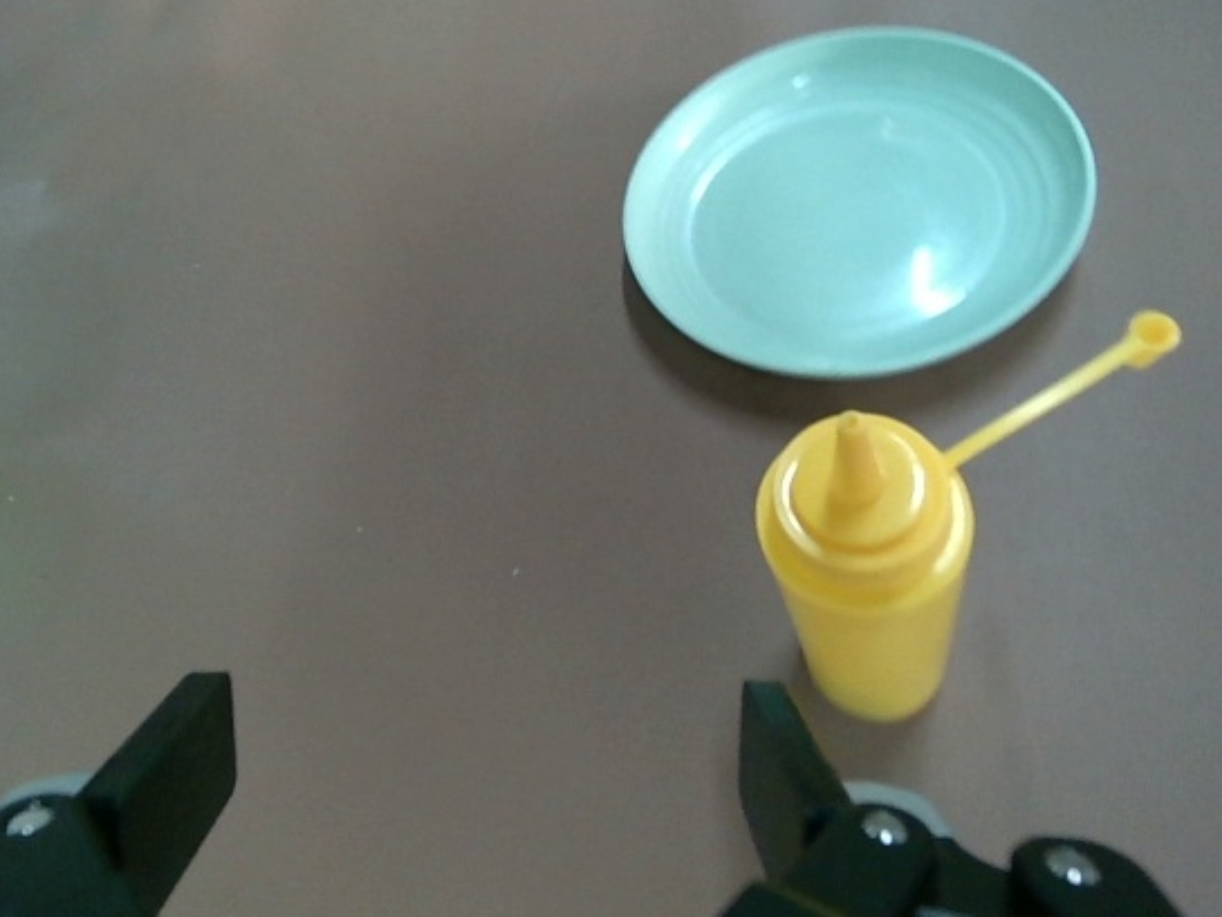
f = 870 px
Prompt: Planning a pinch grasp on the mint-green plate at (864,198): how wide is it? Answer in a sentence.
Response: The real-world width of the mint-green plate at (864,198) is close to 20 centimetres.

